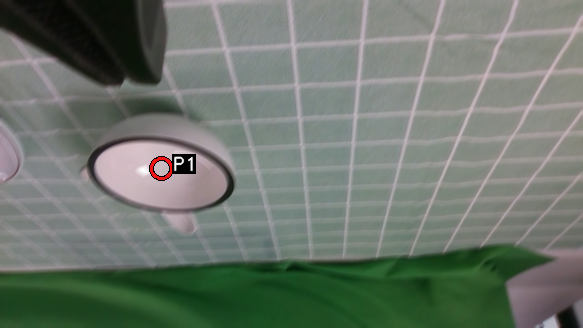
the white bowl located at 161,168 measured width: 106mm.
